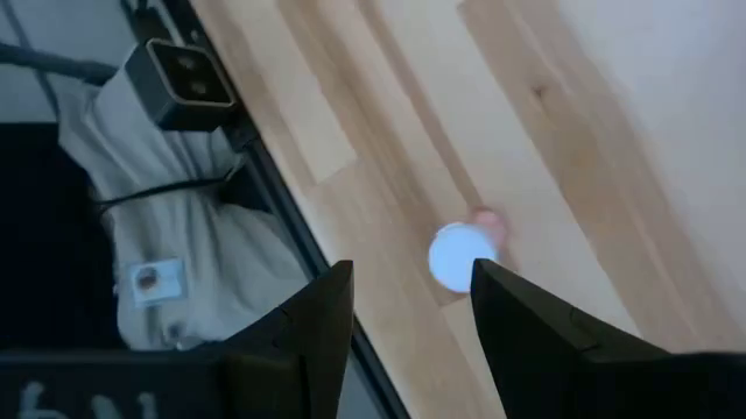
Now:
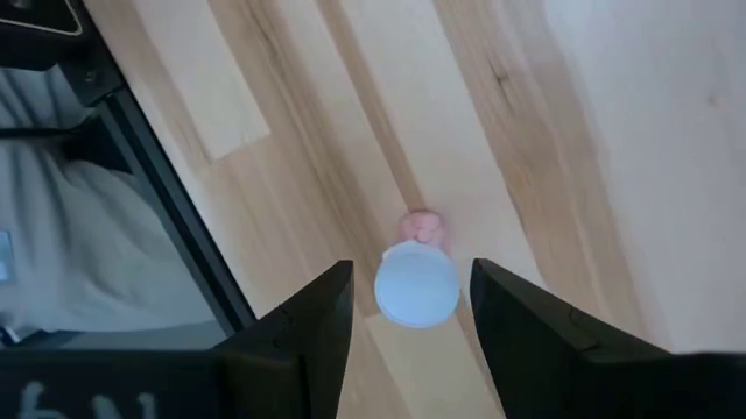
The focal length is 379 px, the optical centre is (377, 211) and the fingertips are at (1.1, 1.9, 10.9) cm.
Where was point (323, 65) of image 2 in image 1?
[393, 103]
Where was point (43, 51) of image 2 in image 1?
[211, 121]
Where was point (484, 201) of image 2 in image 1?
[537, 198]
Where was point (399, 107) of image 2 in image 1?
[455, 127]
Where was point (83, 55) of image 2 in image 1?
[233, 121]
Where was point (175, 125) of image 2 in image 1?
[291, 161]
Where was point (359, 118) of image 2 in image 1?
[424, 140]
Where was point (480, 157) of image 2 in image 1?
[530, 161]
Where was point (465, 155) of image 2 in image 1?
[515, 159]
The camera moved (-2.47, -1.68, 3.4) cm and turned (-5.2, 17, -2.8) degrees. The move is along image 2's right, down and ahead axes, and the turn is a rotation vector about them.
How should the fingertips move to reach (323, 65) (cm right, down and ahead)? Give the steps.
Match in image 1: (393, 103)
Lens distortion: small
Corrected for the turn = (393, 103) rotated by (5.2, -17, 2.8) degrees = (284, 59)
Parallax in x = 284 - 323 = -39 px
Pixels from centre = 284 - 377 = -93 px
Depth = (focal length * move right - pixels from centre * move ahead) / parallax = (379 * (-2.47) - (-93) * 3.4) / (-39) = (-936.13 - (-316.2)) / (-39) = -619.93 / (-39) = 15.9 cm
Right of the camera = (x - centre x) * depth / focal length = (323 - 377) * 15.9 / 379 = -2.3 cm
Down from the camera = (y - centre y) * depth / focal length = (65 - 211) * 15.9 / 379 = -6.1 cm
From the fingertips = (right, down, depth) - fingertips = (-2.3, -6.1, 15.9) - (1.1, 1.9, 10.9) = (-3.4, -8.0, 5.0) cm
Between the fingers? no
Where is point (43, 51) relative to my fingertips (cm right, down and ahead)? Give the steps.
Match in image 1: (211, 121)
Lens distortion: small
Corrected for the turn = (211, 121) rotated by (5.2, -17, 2.8) degrees = (50, 47)
Parallax in x = 50 - 43 = 7 px, too small to triangulate
Depth: about 15.2 cm
Right of the camera: about -13.6 cm
Down from the camera: about -6.5 cm
From the fingertips = (right, down, depth) - fingertips = (-13.6, -6.5, 15.2) - (1.1, 1.9, 10.9) = (-14.7, -8.4, 4.3) cm
Between the fingers? no
